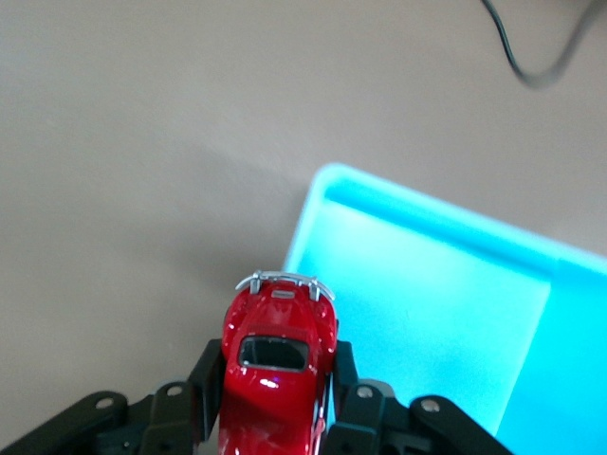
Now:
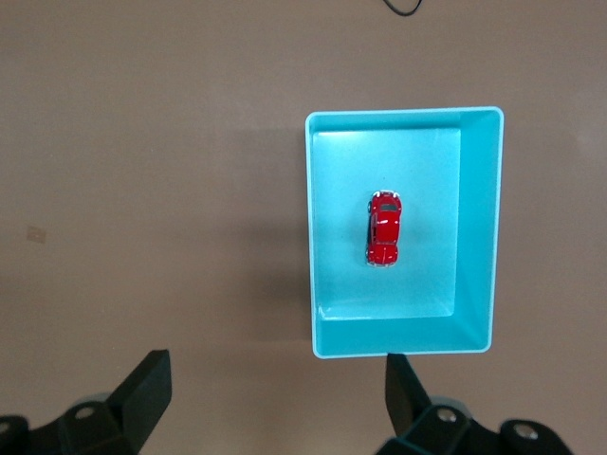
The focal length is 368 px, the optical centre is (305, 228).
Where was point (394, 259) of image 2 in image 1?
out of view
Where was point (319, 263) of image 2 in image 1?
hidden
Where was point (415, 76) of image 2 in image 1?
[512, 175]
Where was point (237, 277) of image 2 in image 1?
[104, 383]
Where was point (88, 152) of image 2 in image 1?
out of view
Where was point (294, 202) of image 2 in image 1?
hidden
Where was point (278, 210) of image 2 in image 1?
[217, 300]
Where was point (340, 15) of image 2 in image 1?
[432, 41]
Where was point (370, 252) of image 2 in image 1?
hidden
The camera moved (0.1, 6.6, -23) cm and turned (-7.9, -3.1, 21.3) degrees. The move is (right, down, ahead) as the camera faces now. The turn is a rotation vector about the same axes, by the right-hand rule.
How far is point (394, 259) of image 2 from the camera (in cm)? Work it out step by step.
In image 1: out of view, so can't triangulate
Estimated depth ≈ 53.9 cm
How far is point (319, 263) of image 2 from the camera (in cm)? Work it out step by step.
In image 1: hidden, so can't triangulate
Estimated depth ≈ 56.8 cm
